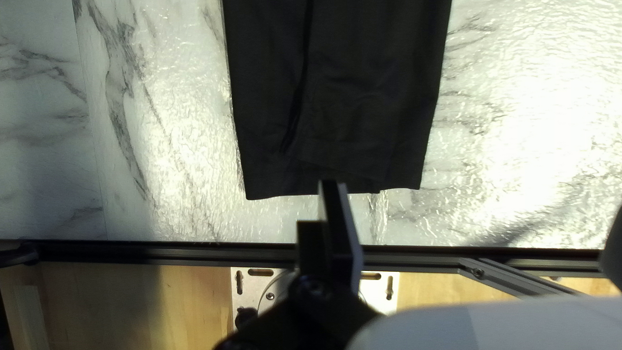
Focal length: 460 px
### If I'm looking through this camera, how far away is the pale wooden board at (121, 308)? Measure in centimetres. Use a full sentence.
The camera sees the pale wooden board at (121, 308) at a depth of 55.2 cm.

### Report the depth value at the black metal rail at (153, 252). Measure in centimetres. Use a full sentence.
The black metal rail at (153, 252) lies at roughly 51.1 cm from the camera.

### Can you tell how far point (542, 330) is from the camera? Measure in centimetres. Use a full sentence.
The range from the camera to point (542, 330) is 7.9 cm.

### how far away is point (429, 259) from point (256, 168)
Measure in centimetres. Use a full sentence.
The distance separating point (256, 168) and point (429, 259) is roughly 20.6 cm.

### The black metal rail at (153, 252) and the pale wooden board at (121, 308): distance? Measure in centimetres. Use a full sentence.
The actual distance between the black metal rail at (153, 252) and the pale wooden board at (121, 308) is close to 10.1 cm.

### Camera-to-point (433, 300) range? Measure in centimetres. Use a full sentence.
Point (433, 300) lies at roughly 53.1 cm from the camera.

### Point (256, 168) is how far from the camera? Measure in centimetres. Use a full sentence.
Point (256, 168) appears at a camera distance of 47.7 cm.

